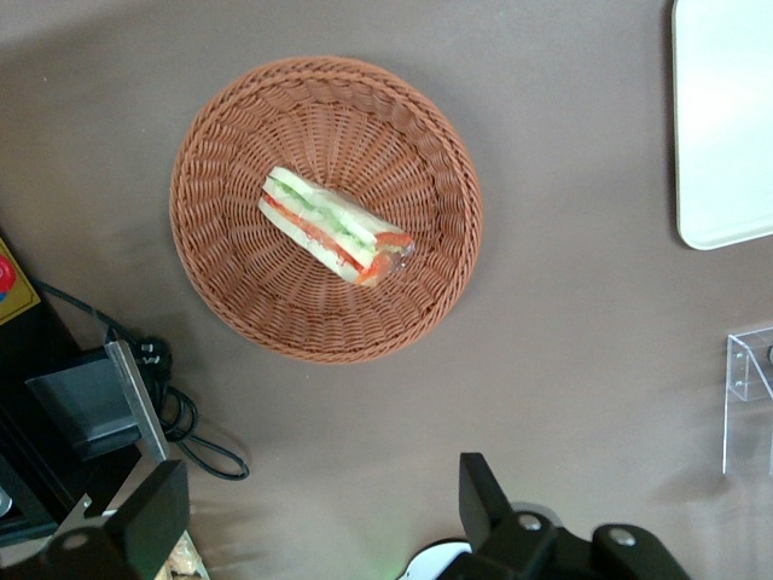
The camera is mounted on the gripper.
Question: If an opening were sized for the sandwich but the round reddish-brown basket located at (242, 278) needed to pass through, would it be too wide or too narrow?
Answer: Too narrow.

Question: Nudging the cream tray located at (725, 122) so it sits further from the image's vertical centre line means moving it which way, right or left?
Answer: Right.

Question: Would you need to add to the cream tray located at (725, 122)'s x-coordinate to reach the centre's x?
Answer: No.

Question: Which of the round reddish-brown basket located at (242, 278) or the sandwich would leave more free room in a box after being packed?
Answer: The sandwich.

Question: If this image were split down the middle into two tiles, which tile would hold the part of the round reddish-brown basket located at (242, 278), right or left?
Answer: Left.

